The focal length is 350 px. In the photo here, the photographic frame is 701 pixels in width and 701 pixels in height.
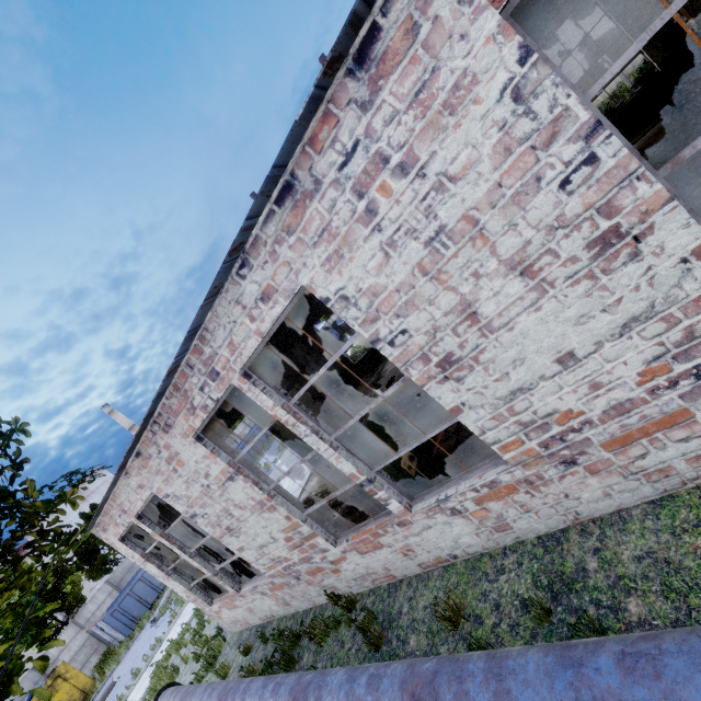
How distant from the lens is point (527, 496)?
4.23 meters

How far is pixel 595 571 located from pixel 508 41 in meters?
4.83

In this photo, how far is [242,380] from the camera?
4777 mm

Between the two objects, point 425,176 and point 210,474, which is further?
point 210,474

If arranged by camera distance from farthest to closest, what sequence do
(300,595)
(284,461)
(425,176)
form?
(284,461) → (300,595) → (425,176)

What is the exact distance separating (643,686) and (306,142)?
13.9 feet

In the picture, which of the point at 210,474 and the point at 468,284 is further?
the point at 210,474

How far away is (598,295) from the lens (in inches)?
115

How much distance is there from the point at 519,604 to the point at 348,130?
5.30m

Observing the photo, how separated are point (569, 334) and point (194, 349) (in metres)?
4.40

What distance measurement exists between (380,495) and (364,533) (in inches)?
44.9

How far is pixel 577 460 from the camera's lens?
376cm

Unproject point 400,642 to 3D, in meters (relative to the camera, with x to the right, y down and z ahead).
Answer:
(0.73, 4.25, 5.10)

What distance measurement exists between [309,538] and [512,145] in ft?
21.1

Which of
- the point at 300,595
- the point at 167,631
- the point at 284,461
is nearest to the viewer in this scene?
the point at 300,595

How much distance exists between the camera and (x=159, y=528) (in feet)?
27.9

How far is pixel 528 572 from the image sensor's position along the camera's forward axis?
4.27 meters

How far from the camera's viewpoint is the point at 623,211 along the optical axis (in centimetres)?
259

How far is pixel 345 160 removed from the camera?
2998 millimetres

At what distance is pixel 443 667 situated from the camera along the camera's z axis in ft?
9.42

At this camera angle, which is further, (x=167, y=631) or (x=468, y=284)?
(x=167, y=631)

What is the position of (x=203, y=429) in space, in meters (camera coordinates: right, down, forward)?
(-2.54, 1.37, 6.05)

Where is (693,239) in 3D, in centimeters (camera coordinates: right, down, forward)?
(249, -81, 254)
